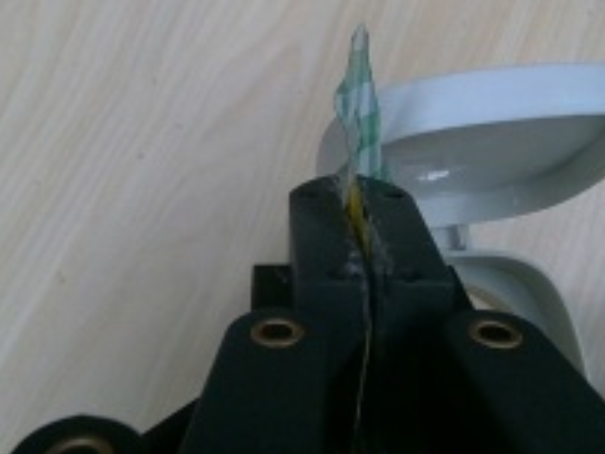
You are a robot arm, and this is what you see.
Prompt: Say how much deeper the surface at 411,190 sits than the surface at 373,249. No need to be exact. Don't use digits.
Response: nine centimetres

Prompt: Report the point-to-point distance between the surface at 571,157 and the surface at 110,260. No need to be exact. Don't use digits.
Response: twenty centimetres

Prompt: Is the surface at 4,319 or the surface at 600,142 the nearer one?
Response: the surface at 600,142

